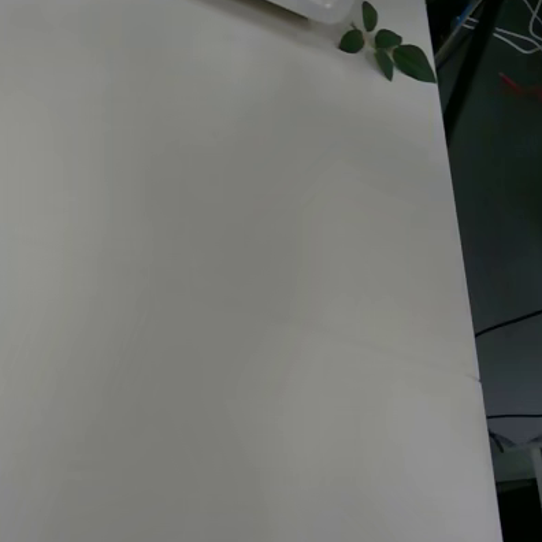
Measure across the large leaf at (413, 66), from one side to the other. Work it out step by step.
Actual size ≈ 5.3 cm
Opposite edges: (403, 45), (420, 79)
Apparent size = √((420 - 403)² + (79 - 45)²) = 38 px
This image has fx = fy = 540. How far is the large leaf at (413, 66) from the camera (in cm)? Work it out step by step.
Depth = focal length × actual size / apparent size = 540 × 5.3 / 38 = 75.3 cm
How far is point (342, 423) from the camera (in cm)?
41.8
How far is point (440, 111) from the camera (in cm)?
69.9
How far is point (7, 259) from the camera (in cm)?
39.4
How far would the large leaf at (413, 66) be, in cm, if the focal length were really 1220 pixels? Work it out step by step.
Depth = focal length × actual size / apparent size = 1220 × 5.3 / 38 = 170.2 cm
